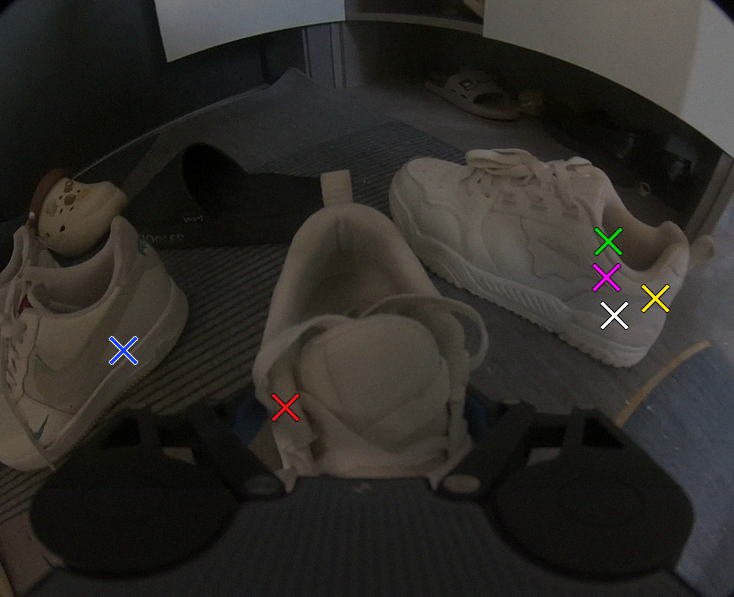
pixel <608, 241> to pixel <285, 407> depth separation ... 0.067 m
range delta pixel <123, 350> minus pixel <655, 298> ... 0.031 m
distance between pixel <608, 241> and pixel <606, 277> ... 0.023 m
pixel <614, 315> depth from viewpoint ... 0.194 m
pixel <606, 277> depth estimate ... 0.181 m
